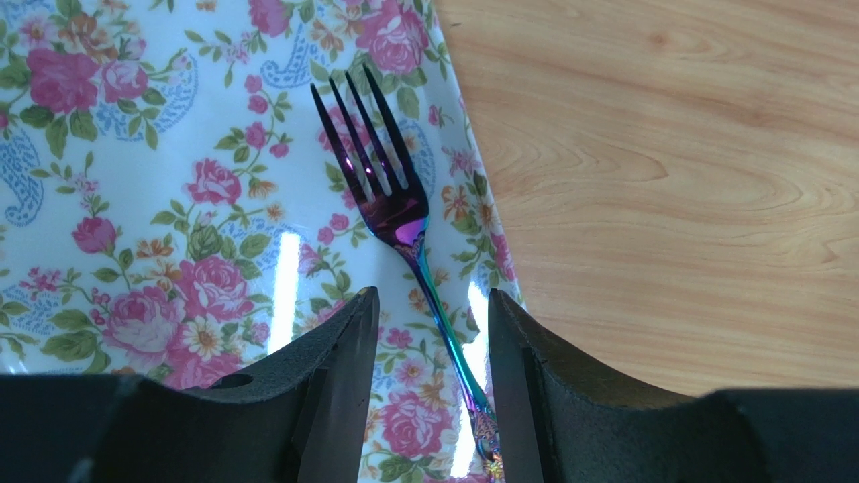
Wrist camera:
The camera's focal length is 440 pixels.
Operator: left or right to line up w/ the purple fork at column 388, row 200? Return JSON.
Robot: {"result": "left"}
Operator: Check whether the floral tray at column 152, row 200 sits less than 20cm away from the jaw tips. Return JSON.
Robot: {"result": true}
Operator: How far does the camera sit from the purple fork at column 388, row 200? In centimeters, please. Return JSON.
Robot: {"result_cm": 16.9}
